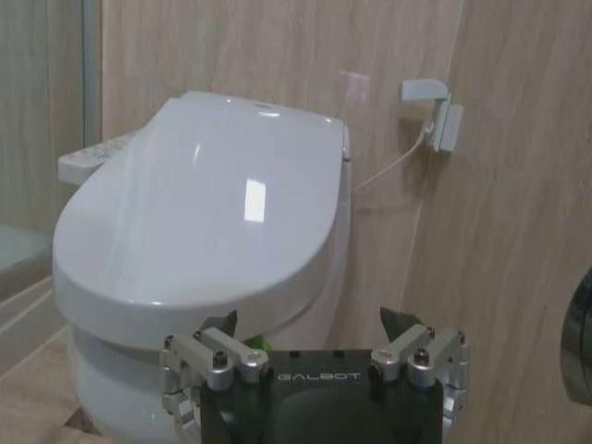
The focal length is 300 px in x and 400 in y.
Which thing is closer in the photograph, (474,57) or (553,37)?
(553,37)

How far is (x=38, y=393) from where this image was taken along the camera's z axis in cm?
69.8

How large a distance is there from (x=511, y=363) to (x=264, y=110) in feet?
1.933

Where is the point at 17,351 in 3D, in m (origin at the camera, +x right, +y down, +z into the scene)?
(-0.747, 0.242, 0.792)

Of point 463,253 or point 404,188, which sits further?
point 404,188

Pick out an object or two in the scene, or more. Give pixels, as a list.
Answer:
- lid (203, 223)

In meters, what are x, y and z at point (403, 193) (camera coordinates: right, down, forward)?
(0.329, -0.085, 0.948)

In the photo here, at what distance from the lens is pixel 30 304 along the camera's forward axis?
0.842m

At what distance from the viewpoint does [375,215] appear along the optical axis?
974 millimetres

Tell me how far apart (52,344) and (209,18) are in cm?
83.9

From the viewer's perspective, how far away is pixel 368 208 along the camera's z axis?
0.973m

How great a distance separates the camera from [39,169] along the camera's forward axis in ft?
2.879

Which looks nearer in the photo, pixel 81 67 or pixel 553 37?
pixel 553 37

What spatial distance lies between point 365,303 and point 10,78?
1.123 metres

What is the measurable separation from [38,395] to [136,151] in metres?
0.558

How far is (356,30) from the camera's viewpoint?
873 mm

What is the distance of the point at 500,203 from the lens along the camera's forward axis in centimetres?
59.3

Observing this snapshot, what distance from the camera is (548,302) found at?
445 mm
